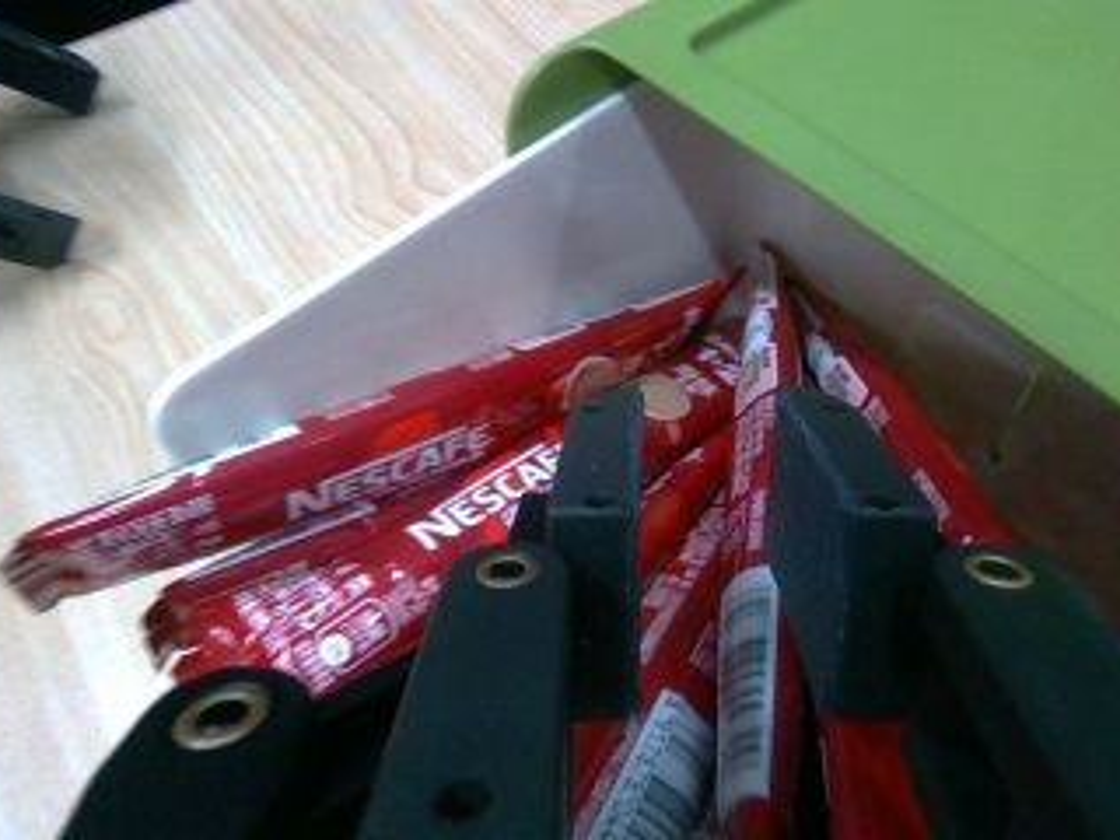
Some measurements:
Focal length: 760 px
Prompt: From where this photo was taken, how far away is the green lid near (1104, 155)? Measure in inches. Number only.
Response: 4.4

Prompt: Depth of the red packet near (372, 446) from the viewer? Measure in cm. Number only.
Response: 12.8

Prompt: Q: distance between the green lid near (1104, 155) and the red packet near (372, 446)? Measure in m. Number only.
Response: 0.123

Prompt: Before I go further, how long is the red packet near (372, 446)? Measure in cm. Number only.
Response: 13.2

